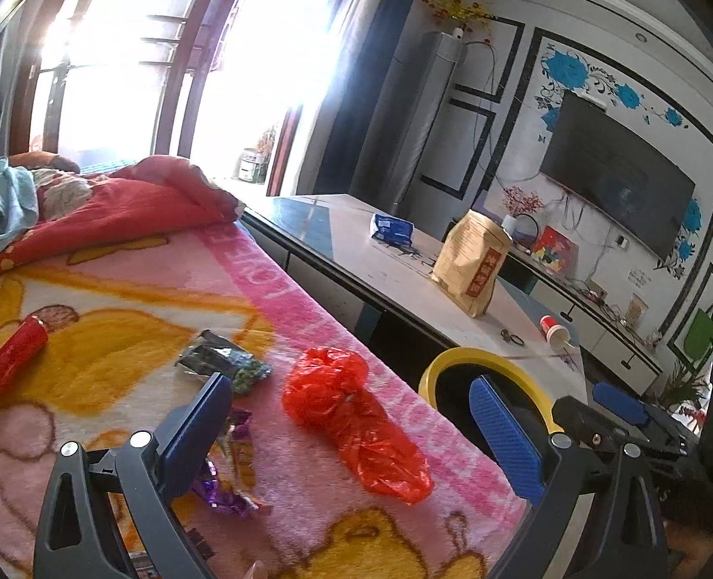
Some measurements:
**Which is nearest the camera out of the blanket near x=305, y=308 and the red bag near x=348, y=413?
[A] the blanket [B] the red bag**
B

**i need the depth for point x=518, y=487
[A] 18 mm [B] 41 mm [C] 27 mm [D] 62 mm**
D

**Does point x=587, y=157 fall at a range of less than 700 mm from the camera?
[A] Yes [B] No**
B

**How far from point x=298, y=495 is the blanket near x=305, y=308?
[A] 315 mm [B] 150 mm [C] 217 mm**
C

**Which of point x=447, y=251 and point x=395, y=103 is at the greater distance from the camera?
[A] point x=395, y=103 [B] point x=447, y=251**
A

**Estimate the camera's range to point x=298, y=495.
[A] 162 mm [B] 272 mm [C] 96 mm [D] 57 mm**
A

